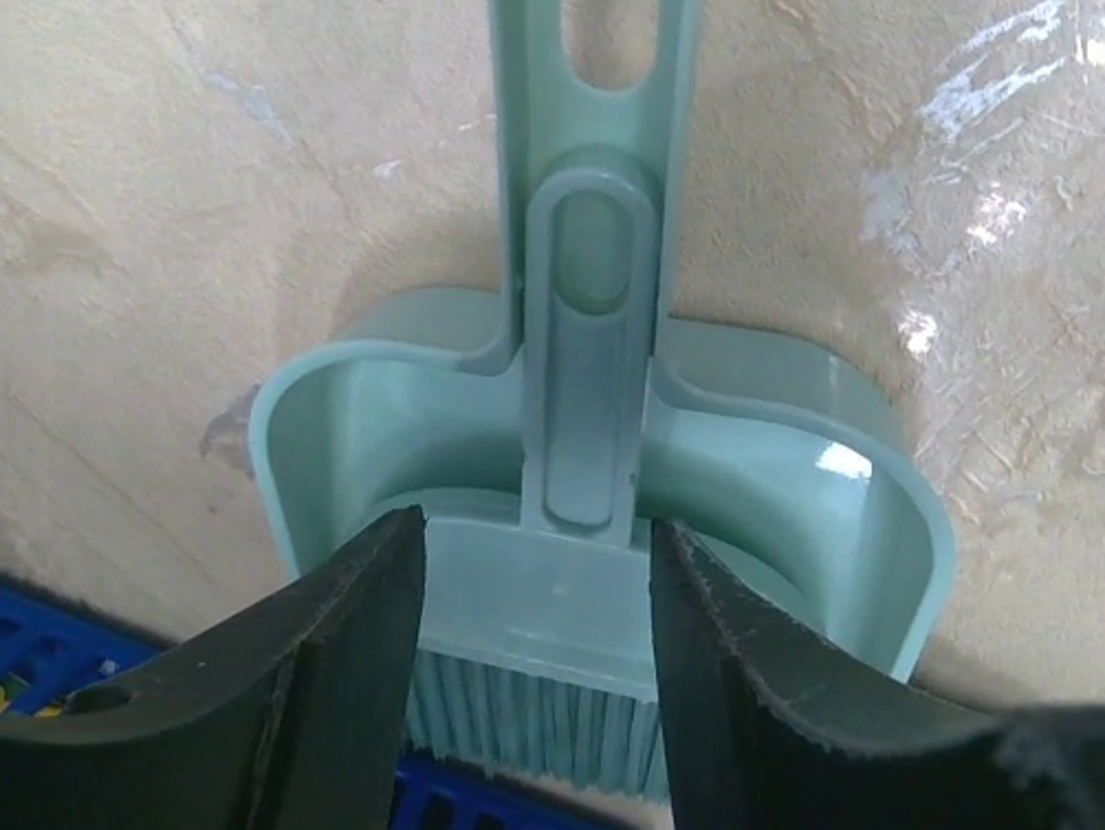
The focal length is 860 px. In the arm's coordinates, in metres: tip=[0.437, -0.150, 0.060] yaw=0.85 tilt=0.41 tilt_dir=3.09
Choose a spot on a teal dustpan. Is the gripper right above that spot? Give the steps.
Teal dustpan: at (833, 494)
Where the gripper would land: (565, 468)
Error right in the image: about 0.052 m
Error up in the image: about -0.013 m
Image right, in the arm's axes = (cos(yaw), sin(yaw)) = (cos(0.85), sin(0.85)) = (0.660, 0.751)
Image up, in the arm's axes = (-sin(yaw), cos(yaw)) = (-0.751, 0.660)
Move = error right * image right + error up * image up = 0.052 * (0.660, 0.751) + (-0.013) * (-0.751, 0.660) = (0.044, 0.030) m
Target = tip + move = (0.437, -0.150) + (0.044, 0.030) = (0.481, -0.120) m
Distance to move = sqrt(0.044^2 + 0.030^2) = 0.053 m
Lined up (within 0.02 m)? 0.053 >= 0.02, so no
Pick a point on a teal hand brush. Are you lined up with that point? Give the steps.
Teal hand brush: at (591, 362)
Where the gripper would land: (565, 468)
Error right in the image: about 0.006 m
Error up in the image: about 0.027 m
Image right, in the arm's axes = (cos(yaw), sin(yaw)) = (cos(0.85), sin(0.85)) = (0.660, 0.751)
Image up, in the arm's axes = (-sin(yaw), cos(yaw)) = (-0.751, 0.660)
Move = error right * image right + error up * image up = 0.006 * (0.660, 0.751) + 0.027 * (-0.751, 0.660) = (-0.016, 0.022) m
Target = tip + move = (0.437, -0.150) + (-0.016, 0.022) = (0.421, -0.128) m
Distance to move = sqrt((-0.016)^2 + 0.022^2) = 0.027 m
Lined up (within 0.02 m)? 0.027 >= 0.02, so no
